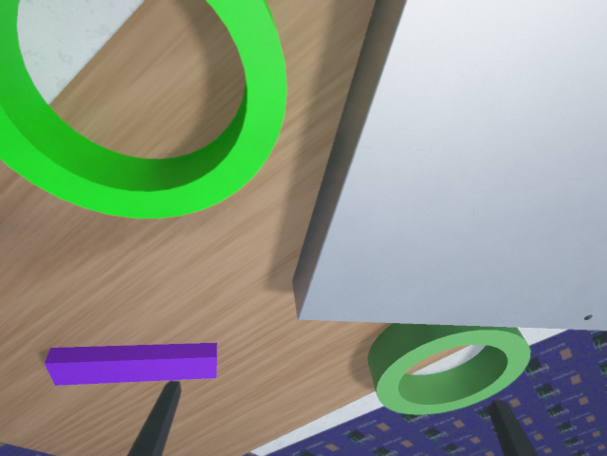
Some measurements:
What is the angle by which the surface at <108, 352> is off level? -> 90 deg.
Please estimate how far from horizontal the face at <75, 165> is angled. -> 90 deg.
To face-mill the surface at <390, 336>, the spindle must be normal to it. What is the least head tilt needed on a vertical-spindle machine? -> 90 deg.
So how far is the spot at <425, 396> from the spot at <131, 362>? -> 209 millimetres.
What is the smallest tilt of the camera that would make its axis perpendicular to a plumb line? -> 49 deg.
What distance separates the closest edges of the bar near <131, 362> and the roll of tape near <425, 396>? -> 105 millimetres.
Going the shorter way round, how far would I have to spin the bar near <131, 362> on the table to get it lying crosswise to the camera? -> 8 deg.
